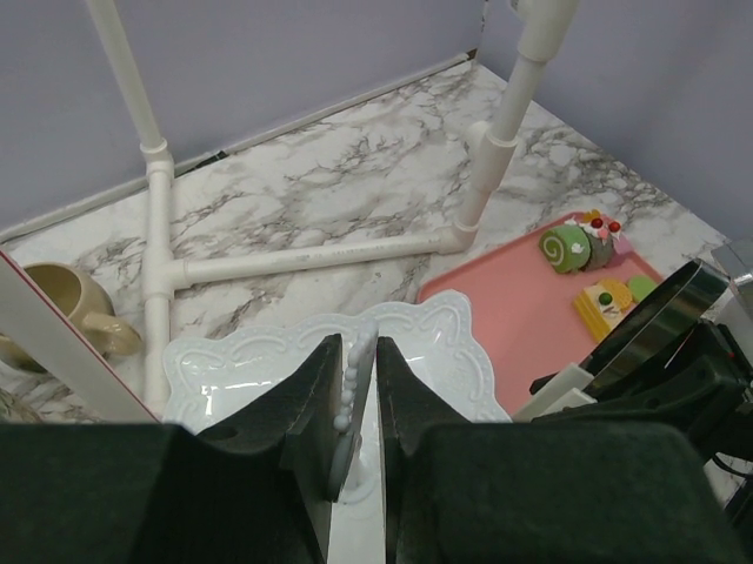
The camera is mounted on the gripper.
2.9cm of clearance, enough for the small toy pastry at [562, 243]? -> Nope.
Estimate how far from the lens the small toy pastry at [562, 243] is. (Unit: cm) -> About 56.5cm.
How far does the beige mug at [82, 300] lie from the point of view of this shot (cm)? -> About 41.4cm.
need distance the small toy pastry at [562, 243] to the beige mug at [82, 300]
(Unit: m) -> About 0.521m.
